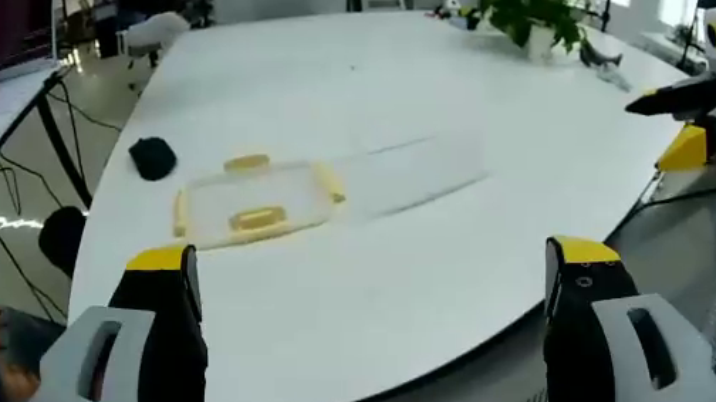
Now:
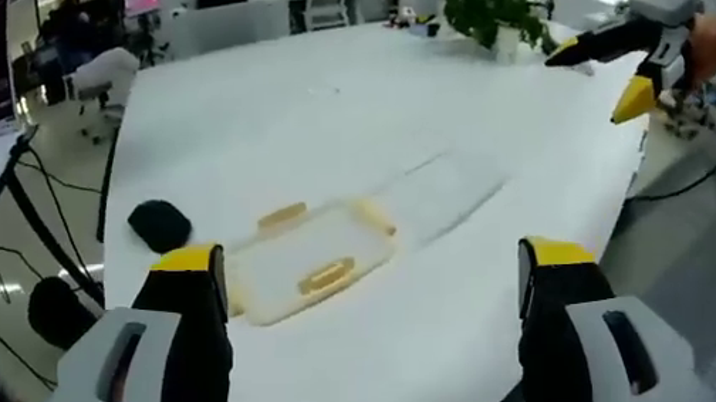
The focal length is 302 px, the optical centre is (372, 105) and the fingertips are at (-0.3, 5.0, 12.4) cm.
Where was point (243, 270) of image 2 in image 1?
[197, 204]
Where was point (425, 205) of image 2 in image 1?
[384, 182]
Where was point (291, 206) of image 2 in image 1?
[254, 156]
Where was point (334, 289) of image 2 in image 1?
[265, 234]
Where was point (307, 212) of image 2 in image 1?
[269, 165]
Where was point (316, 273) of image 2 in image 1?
[245, 213]
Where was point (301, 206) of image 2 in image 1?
[264, 158]
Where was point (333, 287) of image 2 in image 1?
[264, 232]
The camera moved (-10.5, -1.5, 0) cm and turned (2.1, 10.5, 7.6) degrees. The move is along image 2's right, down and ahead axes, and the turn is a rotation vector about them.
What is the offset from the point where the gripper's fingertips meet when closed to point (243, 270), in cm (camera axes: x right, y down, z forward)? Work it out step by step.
Match in image 1: (197, 204)
Lens distortion: too large to triangulate
Depth ≈ 26.2 cm
Right of the camera ≈ -13.7 cm
Down from the camera ≈ 17.4 cm
From the fingertips = (right, down, depth) - fingertips = (-13.7, 17.4, 26.2) - (-0.3, 5.0, 12.4) = (-13.4, 12.4, 13.8) cm
Between the fingers? no
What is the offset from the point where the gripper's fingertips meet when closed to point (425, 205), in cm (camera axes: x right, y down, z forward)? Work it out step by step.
Match in image 1: (384, 182)
Lens distortion: small
Corrected for the turn = (384, 182) rotated by (-2.1, -10.5, -7.6) degrees = (339, 196)
Disparity in x = 339 - 425 = -86 px
Pixels from centre = 339 - 372 = -33 px
Depth = (focal length * move right - pixels from centre * move ahead) / disparity = (302 * (-10.5) - (-33) * 0) / (-86) = (-3171 - 0) / (-86) = -3171 / (-86) = 36.9 cm
Right of the camera ≈ 6.8 cm
Down from the camera ≈ 12.8 cm
From the fingertips = (right, down, depth) - fingertips = (6.8, 12.8, 36.9) - (-0.3, 5.0, 12.4) = (7.1, 7.8, 24.5) cm
Between the fingers? no
